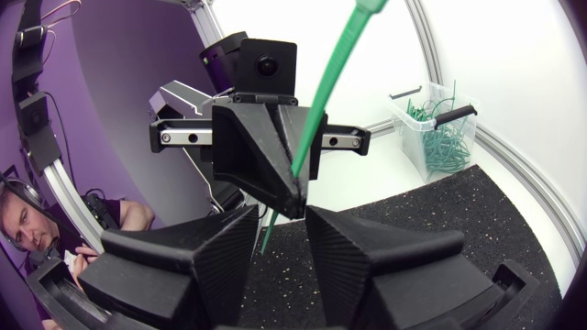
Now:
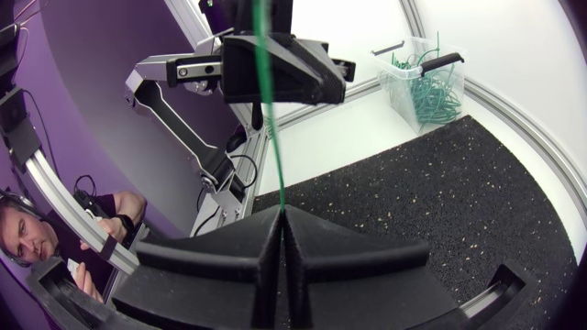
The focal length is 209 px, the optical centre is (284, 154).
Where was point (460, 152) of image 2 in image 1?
[464, 203]
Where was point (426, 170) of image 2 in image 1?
[429, 220]
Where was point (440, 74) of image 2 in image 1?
[453, 123]
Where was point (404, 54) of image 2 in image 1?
[420, 100]
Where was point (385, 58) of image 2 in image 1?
[401, 103]
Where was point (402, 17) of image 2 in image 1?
[421, 60]
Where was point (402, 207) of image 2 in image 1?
hidden
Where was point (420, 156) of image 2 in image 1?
[425, 205]
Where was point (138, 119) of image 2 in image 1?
hidden
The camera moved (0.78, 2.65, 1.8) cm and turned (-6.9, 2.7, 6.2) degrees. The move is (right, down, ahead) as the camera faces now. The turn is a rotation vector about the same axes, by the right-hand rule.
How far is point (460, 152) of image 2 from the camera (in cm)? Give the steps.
In image 1: (464, 203)
Lens distortion: too large to triangulate
Depth by eye ≈ 30.4 cm
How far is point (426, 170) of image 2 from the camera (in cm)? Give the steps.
In image 1: (429, 220)
Lens distortion: too large to triangulate
Depth by eye ≈ 32.6 cm
